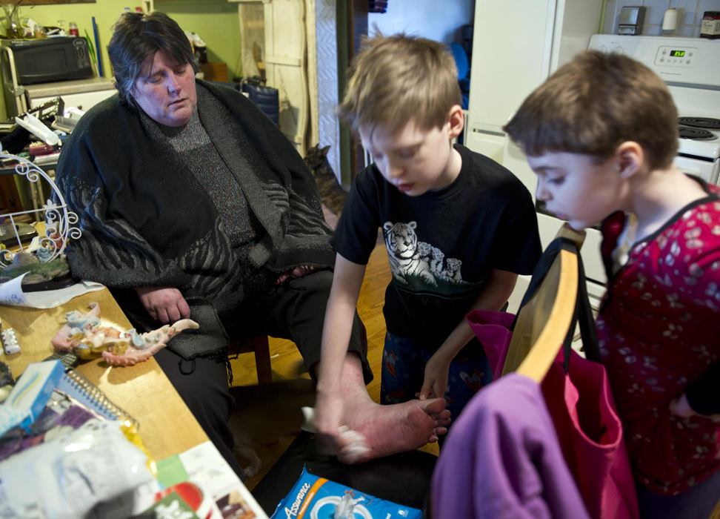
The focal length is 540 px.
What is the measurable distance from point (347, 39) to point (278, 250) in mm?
2588

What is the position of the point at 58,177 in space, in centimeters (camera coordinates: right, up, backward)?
(-81, 22, -145)

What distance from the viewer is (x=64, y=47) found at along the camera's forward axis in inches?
124

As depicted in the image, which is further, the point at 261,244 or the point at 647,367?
the point at 261,244

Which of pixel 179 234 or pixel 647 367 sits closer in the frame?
pixel 647 367

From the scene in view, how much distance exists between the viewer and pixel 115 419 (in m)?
0.82

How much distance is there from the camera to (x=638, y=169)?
637 millimetres

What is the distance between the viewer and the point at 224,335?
55.2 inches

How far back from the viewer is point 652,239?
65 centimetres

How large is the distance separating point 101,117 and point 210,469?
112 cm

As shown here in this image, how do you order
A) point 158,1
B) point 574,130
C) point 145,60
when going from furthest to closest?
point 158,1 → point 145,60 → point 574,130

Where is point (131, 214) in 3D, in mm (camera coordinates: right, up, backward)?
(-610, 120, -1441)

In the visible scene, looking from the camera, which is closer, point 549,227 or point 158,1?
point 549,227

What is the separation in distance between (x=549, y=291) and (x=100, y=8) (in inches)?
154

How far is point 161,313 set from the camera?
4.56 ft

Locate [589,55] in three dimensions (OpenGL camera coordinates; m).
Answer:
(0.29, 0.25, -0.67)

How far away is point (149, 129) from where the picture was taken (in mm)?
1510

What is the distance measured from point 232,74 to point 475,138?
249 centimetres

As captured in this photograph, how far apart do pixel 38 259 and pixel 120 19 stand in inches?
26.2

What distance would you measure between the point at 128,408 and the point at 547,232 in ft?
6.45

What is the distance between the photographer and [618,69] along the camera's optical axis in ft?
2.09

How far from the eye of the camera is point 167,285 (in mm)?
1421

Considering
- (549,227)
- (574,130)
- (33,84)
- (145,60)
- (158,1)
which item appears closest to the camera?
(574,130)
